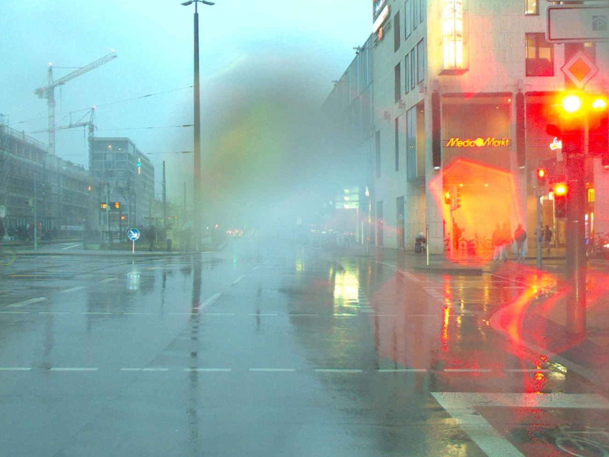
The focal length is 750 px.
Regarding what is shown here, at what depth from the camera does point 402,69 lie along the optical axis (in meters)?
52.6

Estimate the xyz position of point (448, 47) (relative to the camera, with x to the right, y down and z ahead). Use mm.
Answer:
(2114, -2529, 11025)

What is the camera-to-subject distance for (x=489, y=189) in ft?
170

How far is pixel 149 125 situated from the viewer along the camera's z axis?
38.8 meters

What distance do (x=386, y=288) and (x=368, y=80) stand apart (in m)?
15.0

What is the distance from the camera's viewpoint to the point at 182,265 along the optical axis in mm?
39409

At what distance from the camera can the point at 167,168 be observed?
39.4m

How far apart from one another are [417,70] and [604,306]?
118 feet

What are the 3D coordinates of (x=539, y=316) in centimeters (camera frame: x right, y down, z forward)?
(400, 142, 1281)

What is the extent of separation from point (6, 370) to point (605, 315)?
31.0 ft

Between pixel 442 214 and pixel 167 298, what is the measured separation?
17.2 m

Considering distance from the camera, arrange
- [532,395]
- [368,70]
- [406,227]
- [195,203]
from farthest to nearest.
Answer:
[368,70] → [406,227] → [195,203] → [532,395]

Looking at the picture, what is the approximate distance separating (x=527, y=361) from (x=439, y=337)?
123 feet

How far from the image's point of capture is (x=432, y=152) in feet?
149

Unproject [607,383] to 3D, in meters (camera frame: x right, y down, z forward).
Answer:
(2.96, 1.44, 7.36)

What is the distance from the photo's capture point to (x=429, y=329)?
149ft

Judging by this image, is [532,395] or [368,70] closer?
[532,395]

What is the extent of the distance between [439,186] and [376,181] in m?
17.2

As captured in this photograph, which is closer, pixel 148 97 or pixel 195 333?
pixel 195 333

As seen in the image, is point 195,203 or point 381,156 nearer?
point 195,203

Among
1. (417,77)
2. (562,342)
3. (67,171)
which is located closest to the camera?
(562,342)

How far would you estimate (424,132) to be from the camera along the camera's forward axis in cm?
4603

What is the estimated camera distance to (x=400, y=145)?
53024mm
